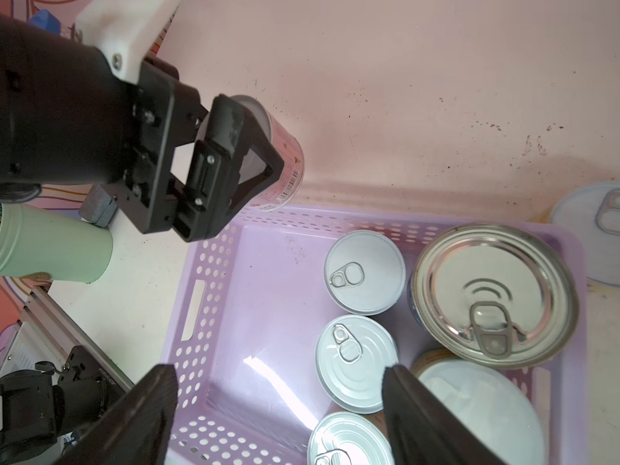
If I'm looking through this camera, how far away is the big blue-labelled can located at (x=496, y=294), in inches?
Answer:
Close to 7.3in.
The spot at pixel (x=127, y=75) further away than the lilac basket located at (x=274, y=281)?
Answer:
no
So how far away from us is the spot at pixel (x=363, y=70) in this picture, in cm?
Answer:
I'd estimate 38.6cm.
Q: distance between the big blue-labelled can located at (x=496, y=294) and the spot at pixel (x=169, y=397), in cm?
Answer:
Around 19.7cm.
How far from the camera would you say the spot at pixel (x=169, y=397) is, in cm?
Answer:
The camera is 9.0cm from the spot at pixel (x=169, y=397).
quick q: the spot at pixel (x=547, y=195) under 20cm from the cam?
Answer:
no
